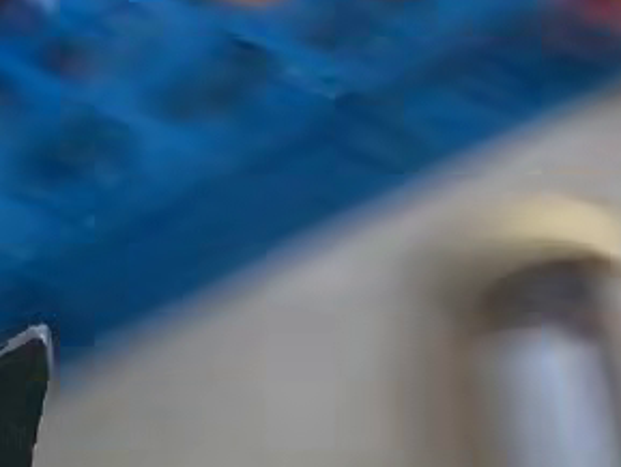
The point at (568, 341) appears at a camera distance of 16 centimetres.
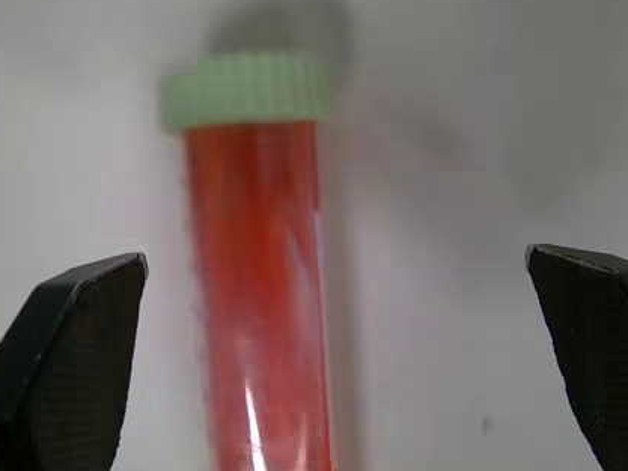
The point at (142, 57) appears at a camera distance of 13 centimetres.
